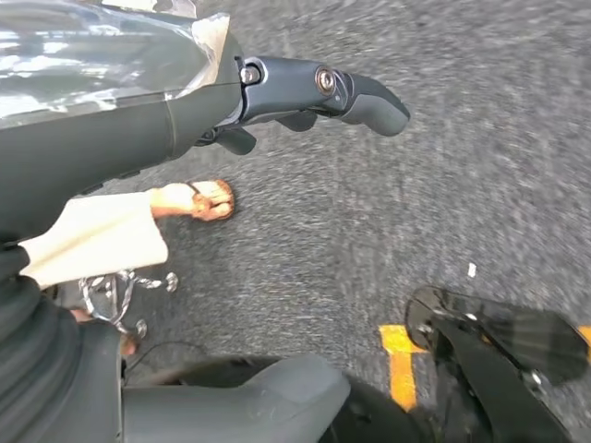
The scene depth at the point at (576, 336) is 480 mm.
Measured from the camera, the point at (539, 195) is 513 mm away.
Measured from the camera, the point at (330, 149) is 694 mm away.
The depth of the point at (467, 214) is 565 mm.
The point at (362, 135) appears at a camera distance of 659 mm.
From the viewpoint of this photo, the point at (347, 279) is 674 mm away.
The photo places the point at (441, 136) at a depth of 586 mm.
